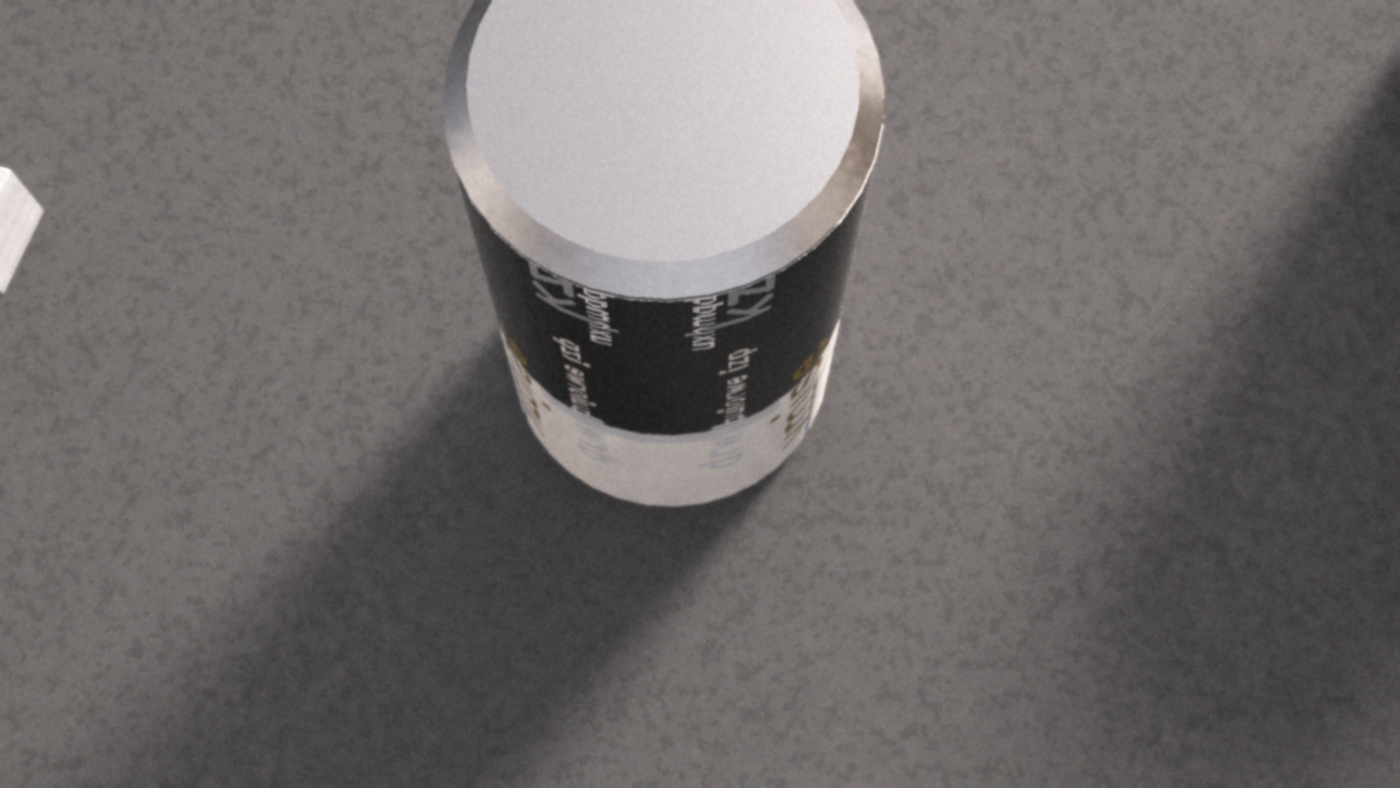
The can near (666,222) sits 25 centimeters from the camera.
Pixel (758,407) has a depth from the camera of 31 centimeters.
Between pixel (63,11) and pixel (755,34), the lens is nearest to pixel (755,34).
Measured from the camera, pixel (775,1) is 27 centimeters away.
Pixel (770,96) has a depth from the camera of 26 centimeters.
